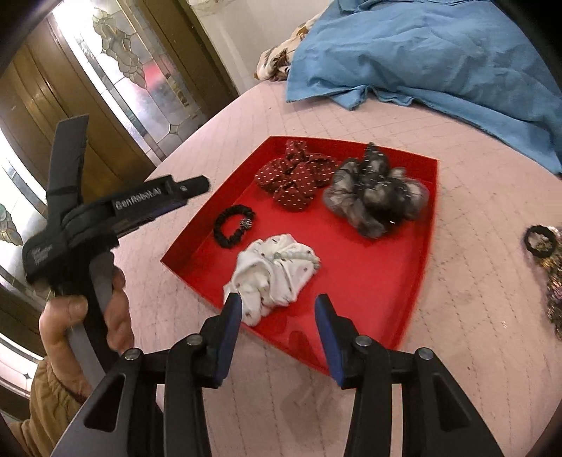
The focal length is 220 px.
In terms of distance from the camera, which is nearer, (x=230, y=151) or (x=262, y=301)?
(x=262, y=301)

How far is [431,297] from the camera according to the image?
0.145 m

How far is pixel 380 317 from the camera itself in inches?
5.93

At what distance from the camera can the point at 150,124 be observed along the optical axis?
71.8cm

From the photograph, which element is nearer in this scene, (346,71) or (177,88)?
(346,71)

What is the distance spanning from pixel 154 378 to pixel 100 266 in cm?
10.3

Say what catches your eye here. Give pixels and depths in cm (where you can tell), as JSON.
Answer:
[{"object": "tray", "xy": [369, 281], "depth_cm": 17.0}, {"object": "hair tie", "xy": [232, 227]}]

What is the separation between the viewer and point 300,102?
43.0cm

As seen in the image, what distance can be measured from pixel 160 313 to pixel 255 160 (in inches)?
9.35

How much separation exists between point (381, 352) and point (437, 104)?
48.0cm

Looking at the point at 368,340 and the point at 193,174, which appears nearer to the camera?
the point at 368,340

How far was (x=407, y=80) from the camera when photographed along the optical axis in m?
0.293

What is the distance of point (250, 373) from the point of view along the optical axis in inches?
6.14

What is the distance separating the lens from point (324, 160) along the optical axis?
0.241 metres

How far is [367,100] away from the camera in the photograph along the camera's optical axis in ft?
1.187

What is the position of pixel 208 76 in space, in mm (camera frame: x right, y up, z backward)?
(-340, 828, -793)

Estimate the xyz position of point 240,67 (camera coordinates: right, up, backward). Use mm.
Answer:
(-196, 929, -851)

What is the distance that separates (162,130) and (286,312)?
0.971 m
